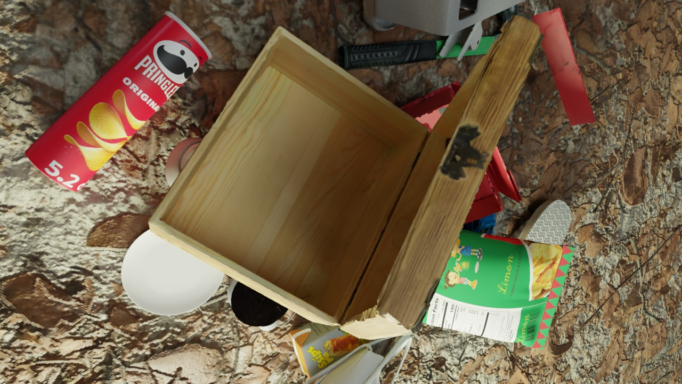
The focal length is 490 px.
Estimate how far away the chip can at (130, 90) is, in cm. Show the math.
Edge pixels: (46, 176), (192, 30)
Actual span across the view ≈ 23.6 cm
Span in the image = sqrt((192 - 46)^2 + (176 - 30)^2) = 206 px
Distance = focal length * actual span / span in the image = 490 * 23.6 / 206 = 56.1 cm
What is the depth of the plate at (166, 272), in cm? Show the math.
Edge pixels: (126, 251), (209, 298)
Actual span across the view ≈ 13.0 cm
Span in the image = sqrt((209 - 126)^2 + (298 - 251)^2) = 95 px
Distance = focal length * actual span / span in the image = 490 * 13.0 / 95 = 67.1 cm
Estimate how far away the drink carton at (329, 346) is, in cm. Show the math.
Edge pixels: (307, 376), (366, 340)
Actual span across the view ≈ 11.2 cm
Span in the image = sqrt((366 - 307)^2 + (376 - 340)^2) = 69 px
Distance = focal length * actual span / span in the image = 490 * 11.2 / 69 = 79.5 cm
